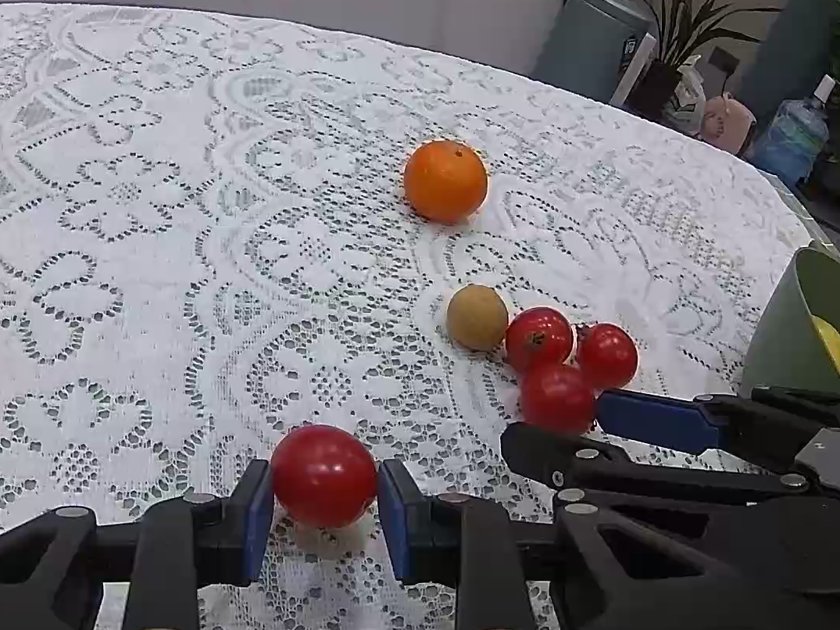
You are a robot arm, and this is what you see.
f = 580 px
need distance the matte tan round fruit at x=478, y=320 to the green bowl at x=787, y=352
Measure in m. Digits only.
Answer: 0.159
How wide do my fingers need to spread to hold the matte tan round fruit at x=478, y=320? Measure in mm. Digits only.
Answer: 26
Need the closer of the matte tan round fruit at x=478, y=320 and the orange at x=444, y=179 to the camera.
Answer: matte tan round fruit
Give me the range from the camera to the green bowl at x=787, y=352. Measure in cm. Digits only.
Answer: 21.7
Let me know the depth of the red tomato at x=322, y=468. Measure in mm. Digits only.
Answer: 150
